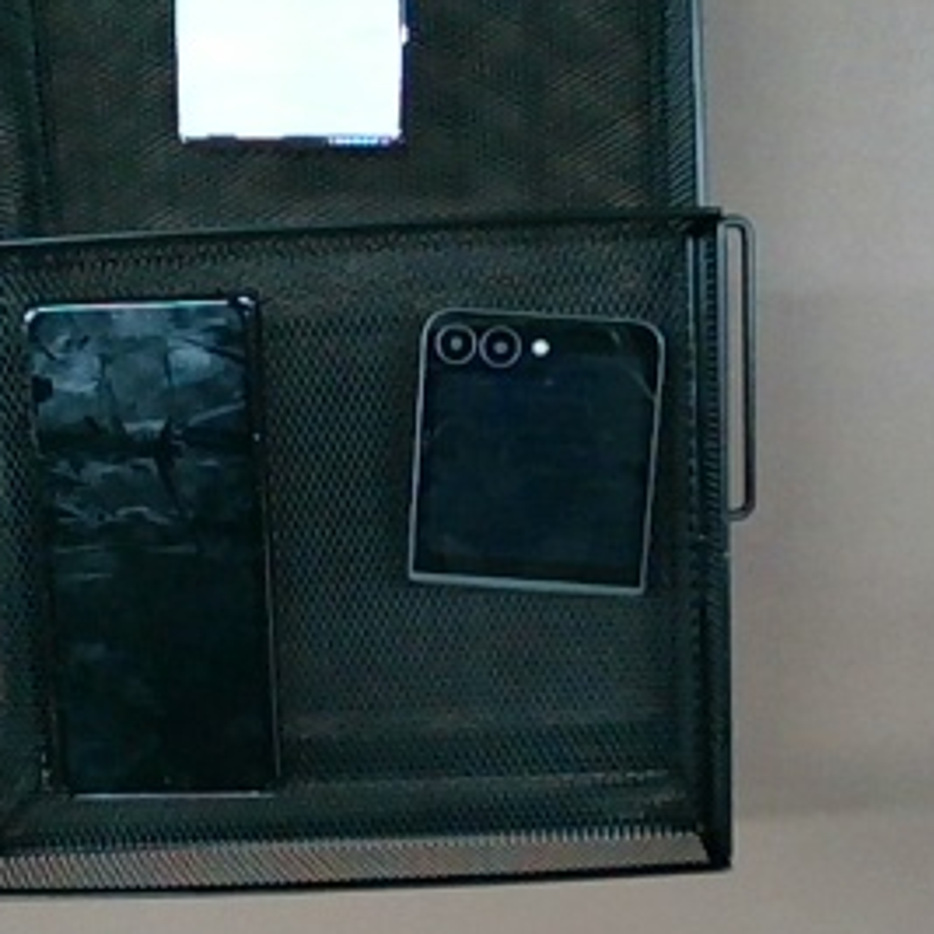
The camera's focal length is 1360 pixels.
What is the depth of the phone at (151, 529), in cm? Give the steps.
True span ≈ 16.0 cm
Opposite edges: (141, 303), (163, 792)
Apparent span = √((163 − 141)² + (792 − 303)²) = 489 px
Distance = focal length × true span / apparent span = 1360 × 16.0 / 489 = 44.5 cm
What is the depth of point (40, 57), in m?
0.526
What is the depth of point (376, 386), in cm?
41.5
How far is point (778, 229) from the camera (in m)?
0.532
